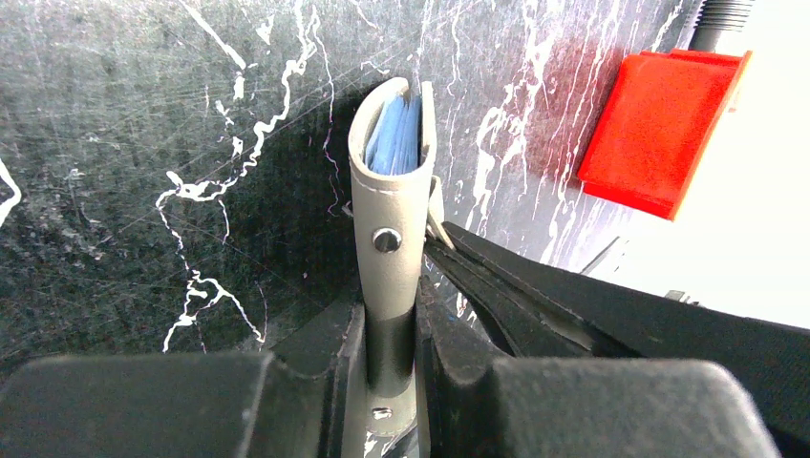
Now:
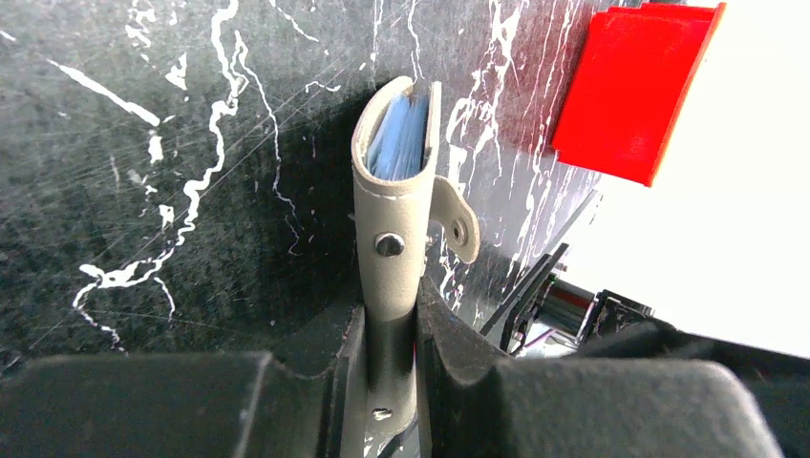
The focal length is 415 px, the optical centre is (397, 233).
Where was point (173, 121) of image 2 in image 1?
[255, 68]
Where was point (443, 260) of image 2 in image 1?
hidden
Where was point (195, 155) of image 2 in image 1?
[267, 100]
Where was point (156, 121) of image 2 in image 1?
[243, 65]
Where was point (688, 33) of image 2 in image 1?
[713, 81]
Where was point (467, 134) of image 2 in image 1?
[496, 143]
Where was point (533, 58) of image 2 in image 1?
[563, 85]
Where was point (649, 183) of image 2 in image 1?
[671, 218]
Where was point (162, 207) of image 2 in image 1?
[235, 139]
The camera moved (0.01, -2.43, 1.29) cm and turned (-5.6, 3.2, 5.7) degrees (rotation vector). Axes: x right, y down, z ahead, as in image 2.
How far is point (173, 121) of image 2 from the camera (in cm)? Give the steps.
In image 1: (255, 68)
Lens distortion: small
Without the rotation = (255, 68) rotated by (5.6, -3.2, -5.7) degrees = (203, 32)
Disparity in y = 32 − 121 = -89 px
Pixels from centre = 32 − 233 = -201 px
Depth = (focal length × move down − pixels from centre × move ahead) / disparity = (415 × (-2.43) − (-201) × 1.29) / (-89) = (-1008.45 − (-259.29)) / (-89) = -749.16 / (-89) = 8.4 cm
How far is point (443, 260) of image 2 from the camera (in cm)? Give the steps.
In image 1: hidden, so can't triangulate
Depth ≈ 23.1 cm
